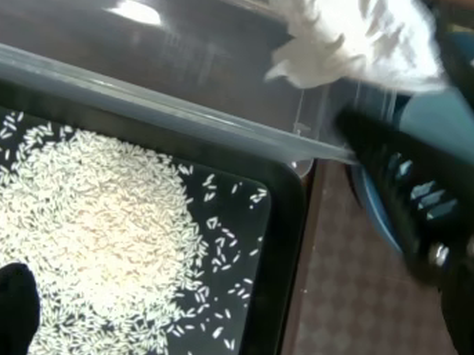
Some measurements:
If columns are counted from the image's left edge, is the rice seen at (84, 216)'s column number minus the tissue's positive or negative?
Negative
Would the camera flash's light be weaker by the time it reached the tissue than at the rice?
No
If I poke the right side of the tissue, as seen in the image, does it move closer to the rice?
Yes
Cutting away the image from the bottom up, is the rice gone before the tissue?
Yes
